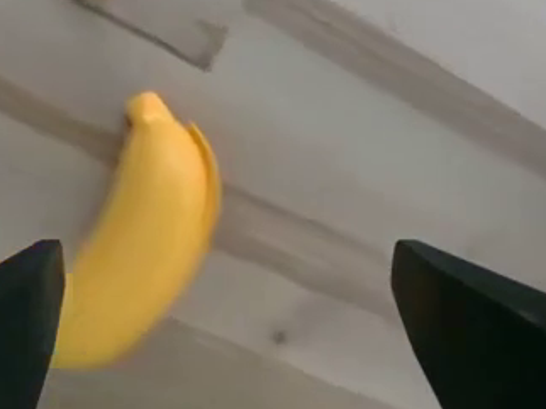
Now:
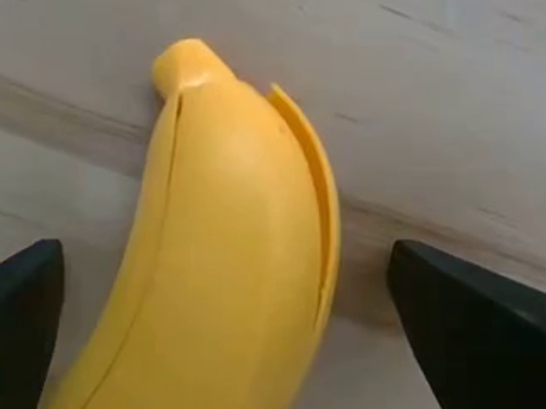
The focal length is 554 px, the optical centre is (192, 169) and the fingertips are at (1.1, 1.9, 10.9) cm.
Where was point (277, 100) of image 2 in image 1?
[192, 132]
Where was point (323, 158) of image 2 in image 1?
[216, 164]
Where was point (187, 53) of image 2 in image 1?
[148, 100]
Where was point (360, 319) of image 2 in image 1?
[231, 252]
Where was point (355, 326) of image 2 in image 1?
[228, 256]
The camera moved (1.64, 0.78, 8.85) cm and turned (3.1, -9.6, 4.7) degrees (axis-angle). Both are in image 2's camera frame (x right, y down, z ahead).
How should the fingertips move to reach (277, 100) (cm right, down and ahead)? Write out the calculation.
Match in image 1: (192, 132)
Lens distortion: small
Without the rotation = (192, 132) rotated by (-3.1, 9.6, -4.7) degrees = (284, 158)
Disparity in y = 158 - 100 = 58 px
Pixels from centre = 158 - 169 = -11 px
Depth = (focal length * move down - pixels from centre * move ahead) / disparity = (554 * 0.78 - (-11) * 8.85) / 58 = (432.12 - (-97.35)) / 58 = 529.47 / 58 = 9.1 cm
Right of the camera = (x - centre x) * depth / focal length = (277 - 192) * 9.1 / 554 = 1.4 cm
Down from the camera = (y - centre y) * depth / focal length = (100 - 169) * 9.1 / 554 = -1.1 cm
From the fingertips = (right, down, depth) - fingertips = (1.4, -1.1, 9.1) - (1.1, 1.9, 10.9) = (0.3, -3.0, -1.8) cm
Between the fingers? no
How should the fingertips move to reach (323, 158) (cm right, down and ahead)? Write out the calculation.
Match in image 1: (216, 164)
Lens distortion: small
Without the rotation = (216, 164) rotated by (-3.1, 9.6, -4.7) degrees = (311, 188)
Disparity in y = 188 - 158 = 30 px
Pixels from centre = 188 - 169 = 19 px
Depth = (focal length * move down - pixels from centre * move ahead) / disparity = (554 * 0.78 - 19 * 8.85) / 30 = (432.12 - 168.15) / 30 = 263.97 / 30 = 8.8 cm
Right of the camera = (x - centre x) * depth / focal length = (323 - 192) * 8.8 / 554 = 2.1 cm
Down from the camera = (y - centre y) * depth / focal length = (158 - 169) * 8.8 / 554 = -0.2 cm
From the fingertips = (right, down, depth) - fingertips = (2.1, -0.2, 8.8) - (1.1, 1.9, 10.9) = (1.0, -2.1, -2.1) cm
Between the fingers? no
